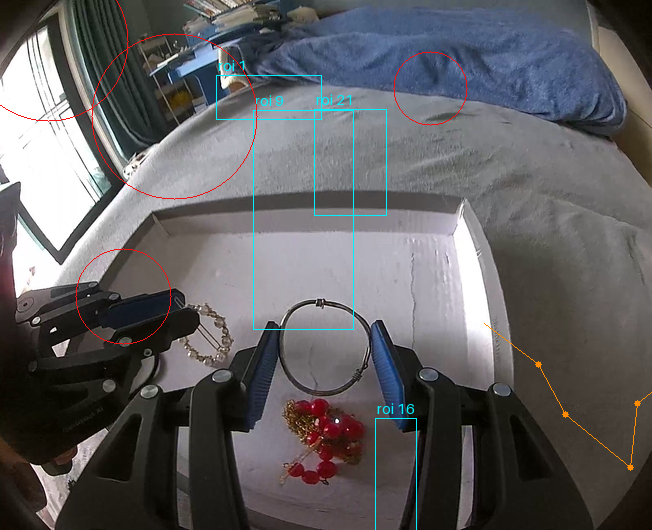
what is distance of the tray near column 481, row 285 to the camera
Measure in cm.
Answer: 11.5
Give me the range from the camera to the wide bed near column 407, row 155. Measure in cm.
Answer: 26.5
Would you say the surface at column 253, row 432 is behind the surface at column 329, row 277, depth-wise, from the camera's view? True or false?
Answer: false
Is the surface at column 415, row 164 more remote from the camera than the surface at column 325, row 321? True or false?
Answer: true
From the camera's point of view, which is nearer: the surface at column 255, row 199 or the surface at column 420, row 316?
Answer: surface at column 420, row 316
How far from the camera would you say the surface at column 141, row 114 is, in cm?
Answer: 125.1
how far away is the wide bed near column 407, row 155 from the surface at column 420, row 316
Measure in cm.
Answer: 21.1
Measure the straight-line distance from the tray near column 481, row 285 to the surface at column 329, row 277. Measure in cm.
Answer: 9.6
